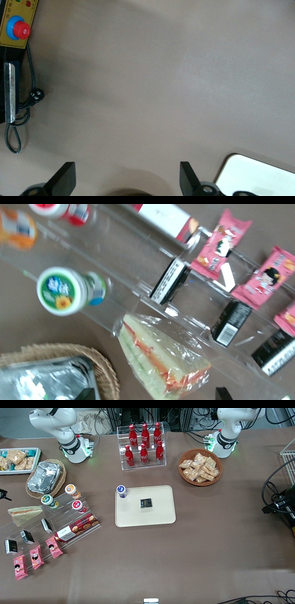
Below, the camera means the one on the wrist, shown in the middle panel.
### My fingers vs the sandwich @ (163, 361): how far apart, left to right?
0.1 centimeters right

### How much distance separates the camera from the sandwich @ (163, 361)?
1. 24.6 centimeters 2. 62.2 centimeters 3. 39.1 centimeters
1.

